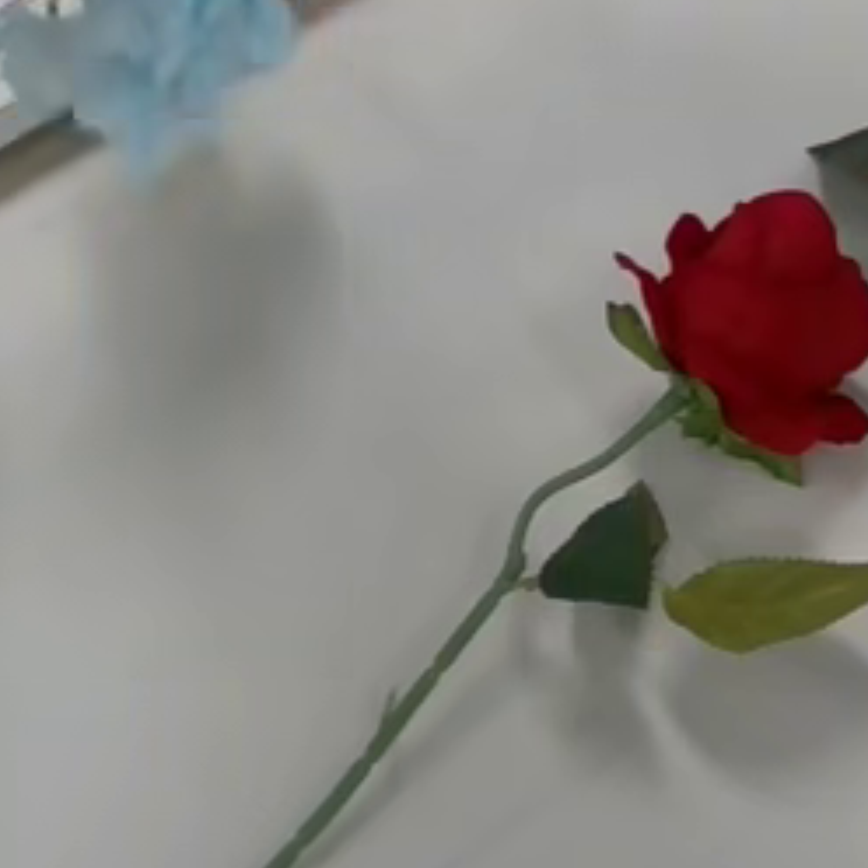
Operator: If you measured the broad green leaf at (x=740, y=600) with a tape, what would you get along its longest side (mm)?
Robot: 56
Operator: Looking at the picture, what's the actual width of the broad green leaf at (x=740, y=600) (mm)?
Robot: 21
